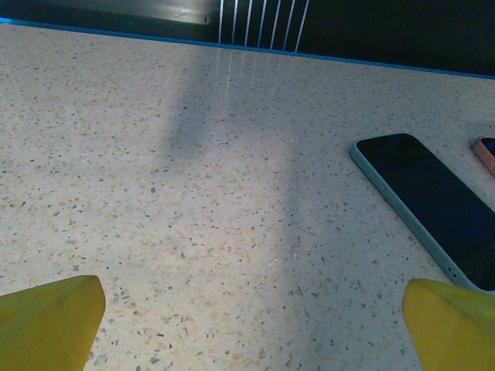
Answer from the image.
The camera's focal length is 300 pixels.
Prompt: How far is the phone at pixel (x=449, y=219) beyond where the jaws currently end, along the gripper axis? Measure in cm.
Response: 12.1

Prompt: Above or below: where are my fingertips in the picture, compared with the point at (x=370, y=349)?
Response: above

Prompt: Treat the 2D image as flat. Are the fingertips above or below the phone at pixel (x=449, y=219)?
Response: below

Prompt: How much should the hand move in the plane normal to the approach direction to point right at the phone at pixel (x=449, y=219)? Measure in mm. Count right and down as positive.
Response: [146, 51]

